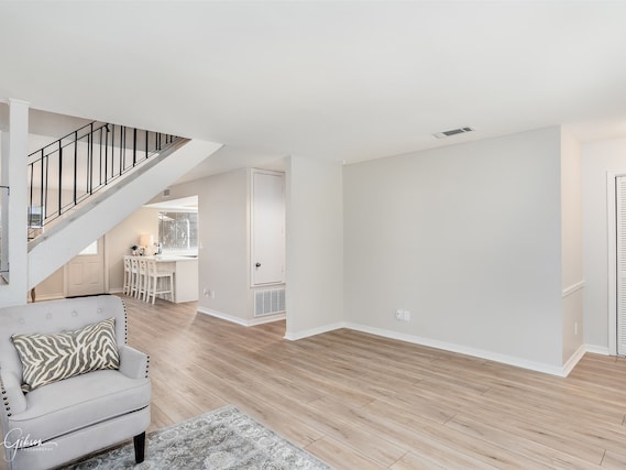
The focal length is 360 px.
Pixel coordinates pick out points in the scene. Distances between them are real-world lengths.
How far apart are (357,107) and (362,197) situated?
2284 millimetres

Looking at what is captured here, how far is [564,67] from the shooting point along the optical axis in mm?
2406

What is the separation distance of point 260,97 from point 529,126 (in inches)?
106

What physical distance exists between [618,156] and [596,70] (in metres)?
2.30

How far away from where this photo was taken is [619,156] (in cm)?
417

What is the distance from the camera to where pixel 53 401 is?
6.29 ft

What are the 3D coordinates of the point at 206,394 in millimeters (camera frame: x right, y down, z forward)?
(-936, 1395, 3110)

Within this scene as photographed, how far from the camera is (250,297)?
18.3ft

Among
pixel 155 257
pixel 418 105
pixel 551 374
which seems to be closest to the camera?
pixel 418 105

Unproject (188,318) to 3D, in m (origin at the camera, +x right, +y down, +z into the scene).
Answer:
(-2.09, 1.40, 5.97)

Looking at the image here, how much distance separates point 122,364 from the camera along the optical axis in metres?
2.42

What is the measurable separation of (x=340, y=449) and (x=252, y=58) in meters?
2.55

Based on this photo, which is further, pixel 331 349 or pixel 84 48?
pixel 331 349

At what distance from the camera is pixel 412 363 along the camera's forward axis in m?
3.94

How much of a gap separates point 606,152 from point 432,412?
143 inches

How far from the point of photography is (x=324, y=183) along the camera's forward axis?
5.30 metres

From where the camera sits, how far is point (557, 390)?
3279 mm

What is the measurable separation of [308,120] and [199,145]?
1458mm

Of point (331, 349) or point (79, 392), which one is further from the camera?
point (331, 349)

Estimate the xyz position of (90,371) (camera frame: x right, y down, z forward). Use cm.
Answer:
(-147, 90, 232)

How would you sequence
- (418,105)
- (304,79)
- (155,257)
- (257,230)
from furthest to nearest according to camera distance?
1. (155,257)
2. (257,230)
3. (418,105)
4. (304,79)

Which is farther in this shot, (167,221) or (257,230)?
(167,221)

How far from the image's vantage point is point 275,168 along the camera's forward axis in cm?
586
